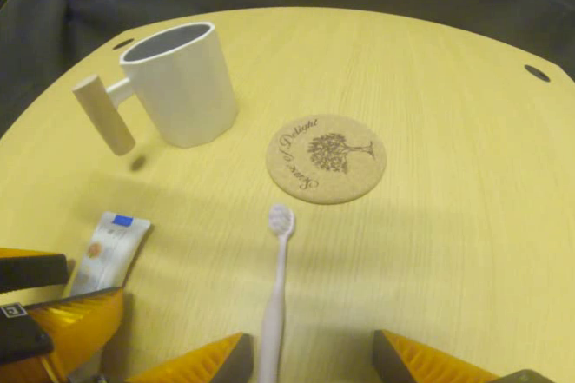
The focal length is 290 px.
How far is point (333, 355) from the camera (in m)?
0.151
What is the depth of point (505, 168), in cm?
20.2
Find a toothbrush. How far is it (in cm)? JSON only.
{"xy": [275, 308], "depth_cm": 16.4}
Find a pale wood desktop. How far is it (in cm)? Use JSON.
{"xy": [496, 255], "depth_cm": 17.0}
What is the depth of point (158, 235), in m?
0.192
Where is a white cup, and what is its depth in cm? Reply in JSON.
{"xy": [183, 88], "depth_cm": 16.7}
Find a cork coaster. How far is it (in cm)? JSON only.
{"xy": [326, 158], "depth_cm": 21.5}
